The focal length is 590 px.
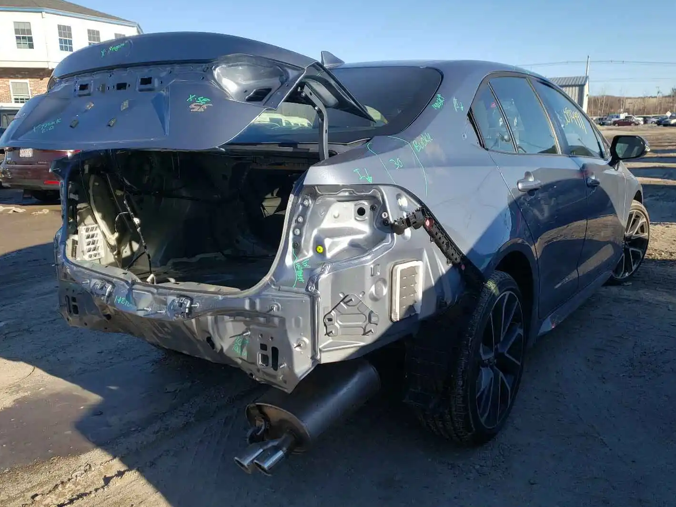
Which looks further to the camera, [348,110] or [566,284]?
[566,284]

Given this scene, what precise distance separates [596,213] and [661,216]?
6392 millimetres

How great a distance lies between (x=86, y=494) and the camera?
274cm

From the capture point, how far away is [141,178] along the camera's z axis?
11.8 feet

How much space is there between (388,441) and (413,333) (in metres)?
0.84

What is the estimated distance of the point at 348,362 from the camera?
2.71 meters

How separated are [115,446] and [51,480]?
0.36m

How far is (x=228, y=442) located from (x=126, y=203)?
1.56 m

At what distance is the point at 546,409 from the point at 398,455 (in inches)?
41.5

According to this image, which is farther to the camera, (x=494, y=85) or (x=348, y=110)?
(x=494, y=85)

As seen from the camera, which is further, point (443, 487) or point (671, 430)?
point (671, 430)

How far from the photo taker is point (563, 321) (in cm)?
473

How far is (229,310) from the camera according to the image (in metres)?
2.41

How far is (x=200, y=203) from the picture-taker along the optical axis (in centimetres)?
398

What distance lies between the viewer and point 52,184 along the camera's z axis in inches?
407

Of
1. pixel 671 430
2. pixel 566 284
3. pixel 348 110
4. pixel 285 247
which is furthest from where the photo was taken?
pixel 566 284

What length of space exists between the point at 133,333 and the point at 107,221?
89 cm

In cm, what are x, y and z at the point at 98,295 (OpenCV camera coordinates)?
(-118, 21, 291)

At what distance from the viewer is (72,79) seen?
276 cm

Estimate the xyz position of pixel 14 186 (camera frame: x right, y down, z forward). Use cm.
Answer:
(-590, -122, 1073)

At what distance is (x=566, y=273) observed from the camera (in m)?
3.97

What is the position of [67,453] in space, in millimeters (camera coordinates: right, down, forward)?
(-1430, 1057, 3088)

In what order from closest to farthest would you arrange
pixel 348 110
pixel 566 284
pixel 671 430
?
pixel 348 110, pixel 671 430, pixel 566 284
